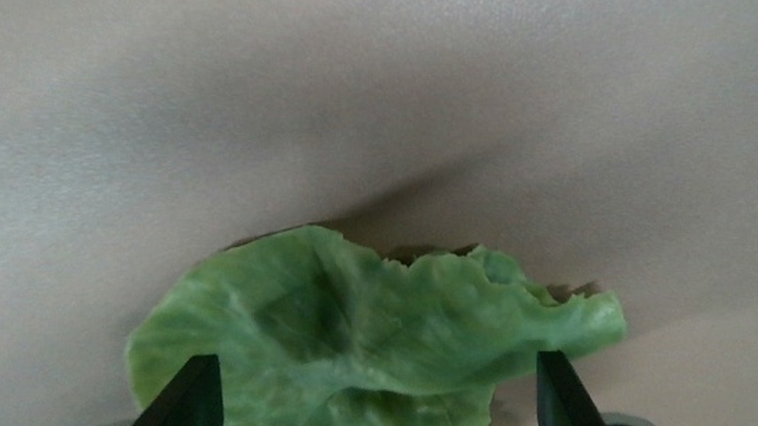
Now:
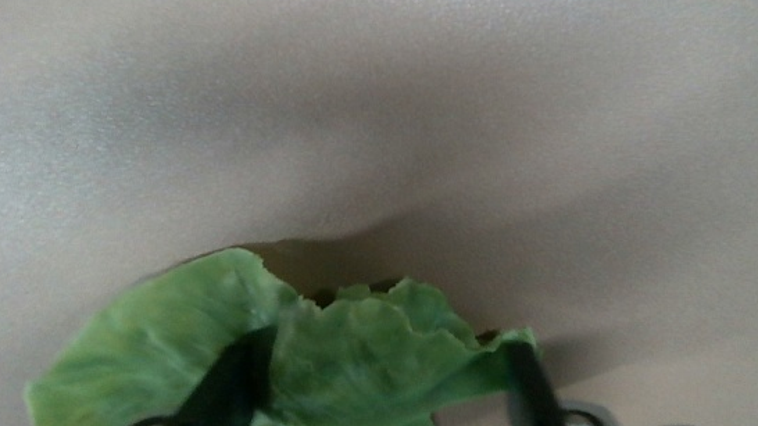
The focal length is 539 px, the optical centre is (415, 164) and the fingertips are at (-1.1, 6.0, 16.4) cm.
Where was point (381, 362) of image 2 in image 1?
[464, 318]
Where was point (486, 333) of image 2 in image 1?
[552, 288]
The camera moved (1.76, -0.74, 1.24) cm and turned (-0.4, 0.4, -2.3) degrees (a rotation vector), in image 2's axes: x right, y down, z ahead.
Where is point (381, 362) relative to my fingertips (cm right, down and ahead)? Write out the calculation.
Same point in image 1: (464, 318)
Lens distortion: small
With the camera's turn undone = (464, 318) rotated by (0.4, -0.4, 2.3) degrees = (454, 316)
Shift in x = 454 - 381 = 73 px
Pixels from centre = 454 - 415 = 39 px
Depth = (focal length * move right - pixels from centre * move ahead) / shift = (539 * 1.76 - 39 * 1.24) / 73 = (948.64 - 48.36) / 73 = 900.28 / 73 = 12.3 cm
Right of the camera = (x - centre x) * depth / focal length = (381 - 415) * 12.3 / 539 = -0.8 cm
Down from the camera = (y - centre y) * depth / focal length = (362 - 164) * 12.3 / 539 = 4.5 cm
From the fingertips = (right, down, depth) - fingertips = (-0.8, 4.5, 12.3) - (-1.1, 6.0, 16.4) = (0.3, -1.5, -4.1) cm
Would closing now pinch that exact spot? no
